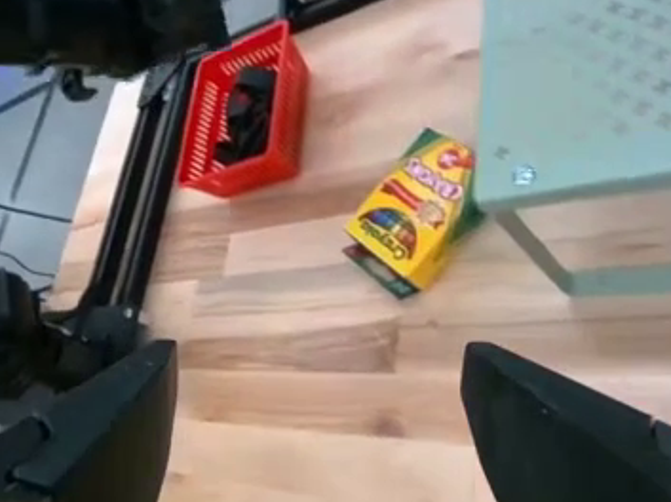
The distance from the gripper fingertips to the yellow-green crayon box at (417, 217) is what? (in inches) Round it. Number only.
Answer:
13
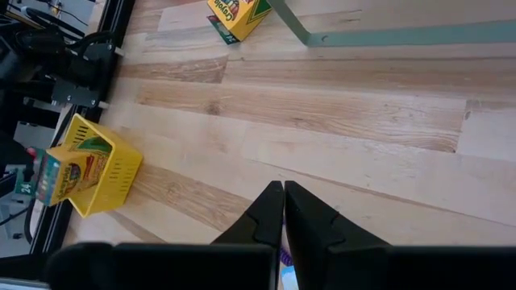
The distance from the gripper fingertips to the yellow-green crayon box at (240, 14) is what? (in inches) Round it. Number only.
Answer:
11
